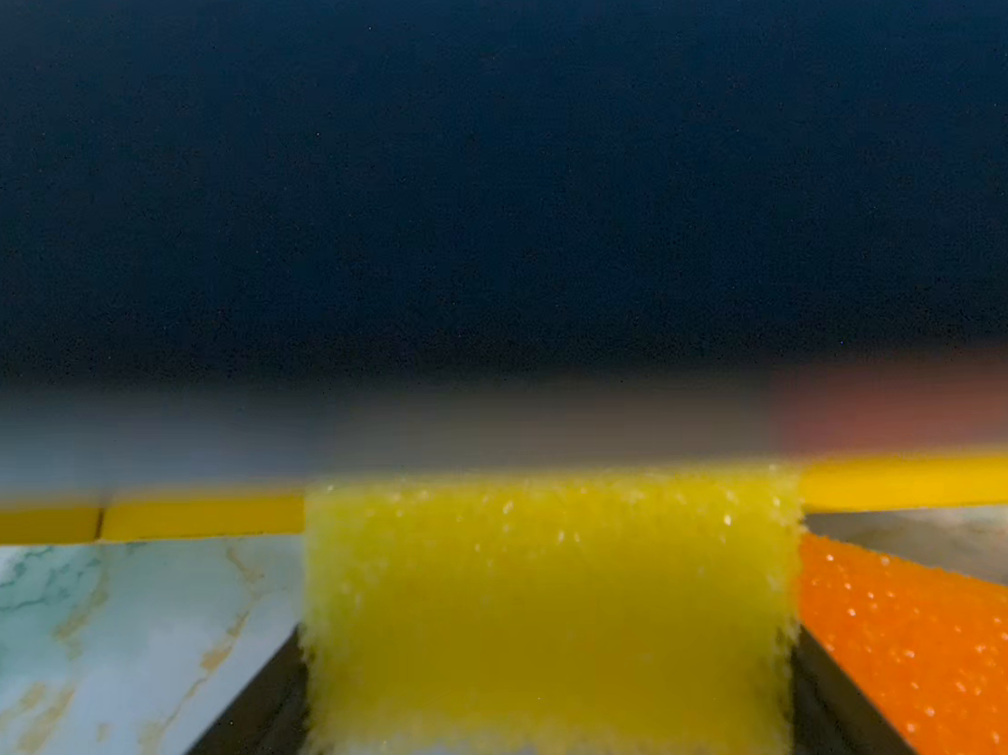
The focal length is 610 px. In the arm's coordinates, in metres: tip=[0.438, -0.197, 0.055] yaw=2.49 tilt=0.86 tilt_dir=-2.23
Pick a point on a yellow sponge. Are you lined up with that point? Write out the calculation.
Yellow sponge: at (548, 593)
Where the gripper would land if lowered straight down: (537, 638)
Offset right in the picture: about 0.001 m
Offset up in the picture: about 0.007 m
Picture right, in the arm's axes = (cos(yaw), sin(yaw)) = (cos(2.49), sin(2.49)) = (-0.795, 0.606)
Picture up, in the arm's axes = (-sin(yaw), cos(yaw)) = (-0.606, -0.795)
Move = offset right * picture right + offset up * picture up = 0.001 * (-0.795, 0.606) + 0.007 * (-0.606, -0.795) = (-0.005, -0.005) m
New position = tip + move = (0.438, -0.197) + (-0.005, -0.005) = (0.433, -0.202) m
Length of the move = sqrt((-0.005)^2 + (-0.005)^2) = 0.007 m
Lined up (within 0.02 m)? 0.007 < 0.02, so yes
